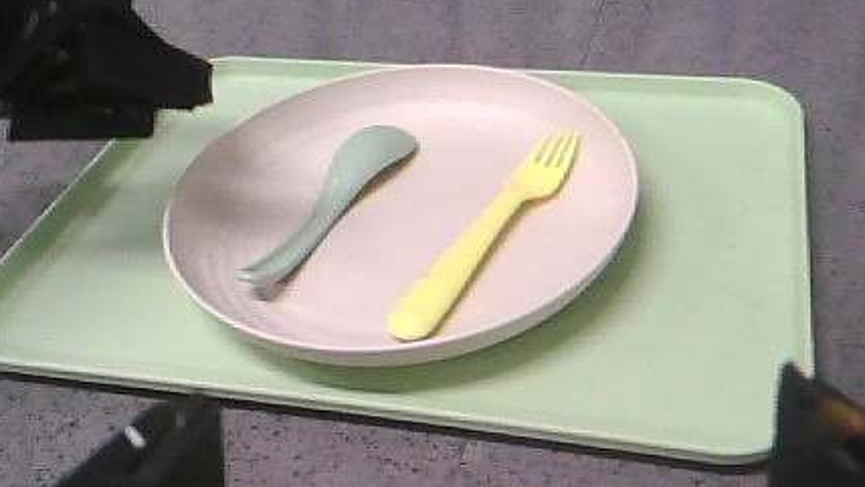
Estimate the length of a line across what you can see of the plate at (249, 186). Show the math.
Real size ≈ 21.8 cm
Edges: (165, 229), (635, 201)
Size in pixels = √((635 - 165)² + (229 - 201)²) = 471 px
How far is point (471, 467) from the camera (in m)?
0.38
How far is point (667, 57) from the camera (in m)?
0.62
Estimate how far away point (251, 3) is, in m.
0.74
